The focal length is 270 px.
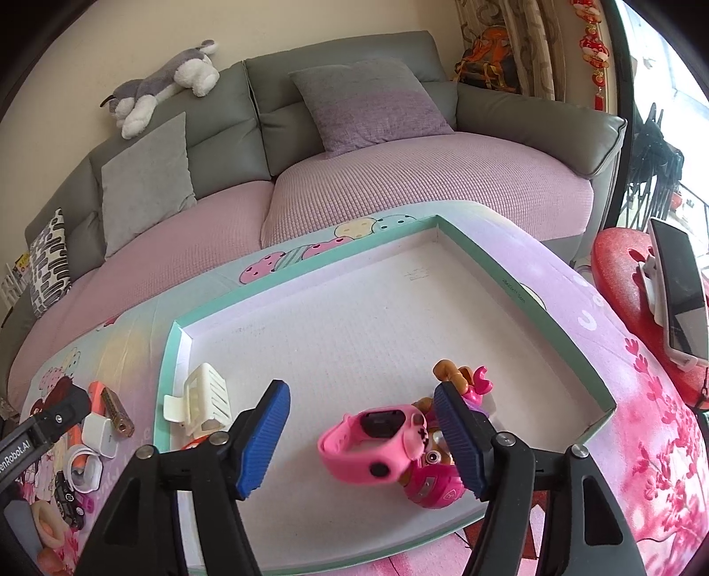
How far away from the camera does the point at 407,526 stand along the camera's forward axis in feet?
0.37

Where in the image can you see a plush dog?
(164,84)

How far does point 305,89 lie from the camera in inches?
24.42

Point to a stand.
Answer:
(651, 286)

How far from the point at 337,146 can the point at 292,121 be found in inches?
9.59

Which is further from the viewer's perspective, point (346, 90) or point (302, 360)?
point (346, 90)

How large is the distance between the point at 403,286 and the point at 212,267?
1.104ft

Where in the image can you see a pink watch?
[376,442]

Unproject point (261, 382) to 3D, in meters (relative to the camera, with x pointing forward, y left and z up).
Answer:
(0.197, 0.076, -0.054)

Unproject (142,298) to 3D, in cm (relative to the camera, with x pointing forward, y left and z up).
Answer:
(38.2, 39.5, 2.7)

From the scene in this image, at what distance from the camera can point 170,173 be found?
2.002 ft

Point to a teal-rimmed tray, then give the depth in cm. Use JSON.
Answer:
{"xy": [305, 274], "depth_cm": 25.0}

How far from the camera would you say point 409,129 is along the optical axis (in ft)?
2.15

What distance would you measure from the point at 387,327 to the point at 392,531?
144 mm

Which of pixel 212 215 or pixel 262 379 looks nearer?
pixel 262 379

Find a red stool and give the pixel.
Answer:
[621,261]

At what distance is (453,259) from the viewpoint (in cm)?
24.4

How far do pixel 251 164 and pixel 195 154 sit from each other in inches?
8.54

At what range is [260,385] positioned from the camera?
0.20 meters

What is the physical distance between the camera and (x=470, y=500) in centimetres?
11.4

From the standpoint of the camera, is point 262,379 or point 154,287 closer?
point 262,379

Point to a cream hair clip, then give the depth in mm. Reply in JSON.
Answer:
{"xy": [205, 398], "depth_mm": 159}

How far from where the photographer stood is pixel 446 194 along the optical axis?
421 mm
